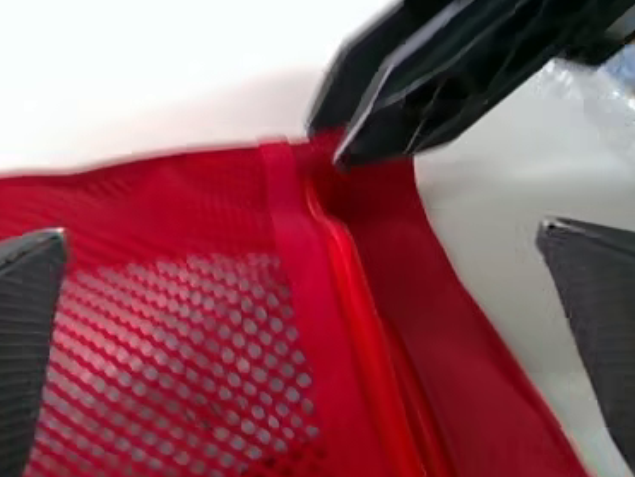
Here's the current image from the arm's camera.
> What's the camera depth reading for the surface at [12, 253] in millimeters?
Roughly 79 mm
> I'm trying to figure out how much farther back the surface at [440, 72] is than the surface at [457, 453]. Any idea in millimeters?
Roughly 24 mm
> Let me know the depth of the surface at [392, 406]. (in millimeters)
Roughly 143 mm
